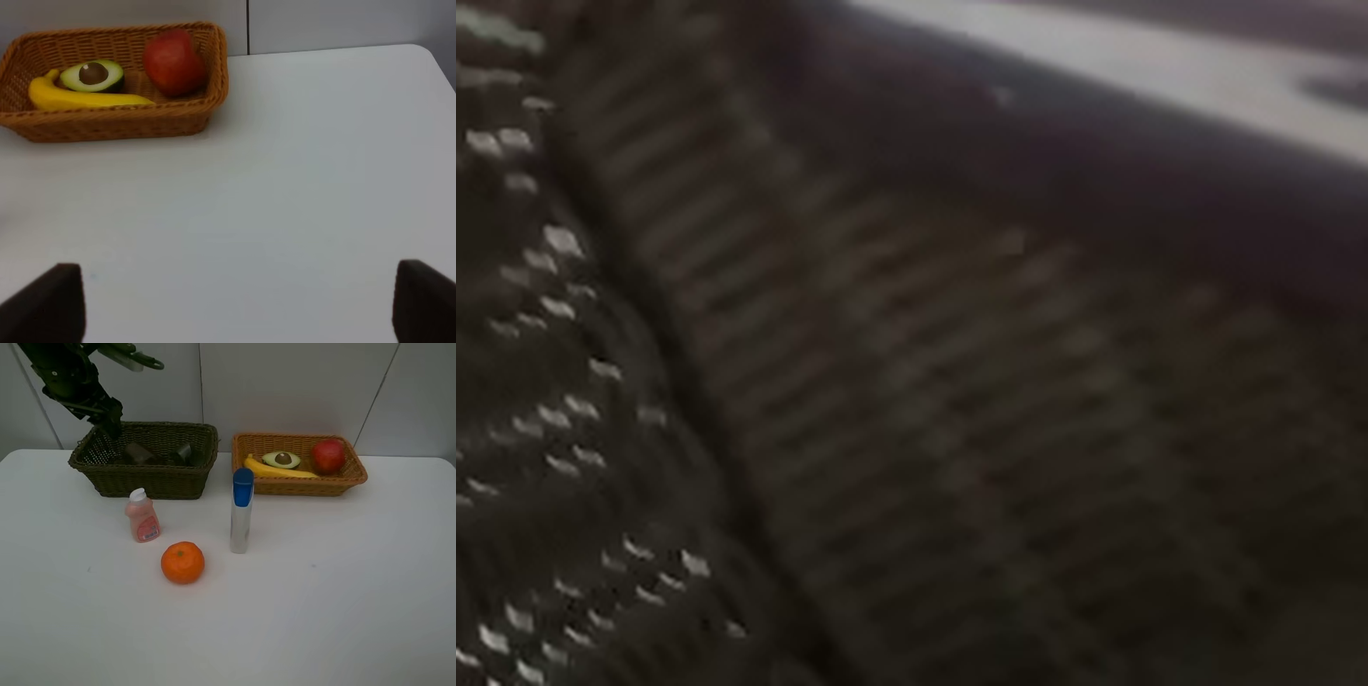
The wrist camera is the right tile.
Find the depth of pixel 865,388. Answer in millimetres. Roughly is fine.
About 299 millimeters
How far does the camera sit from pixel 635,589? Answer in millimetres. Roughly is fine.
About 283 millimeters
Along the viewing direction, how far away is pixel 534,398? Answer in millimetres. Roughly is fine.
About 287 millimeters
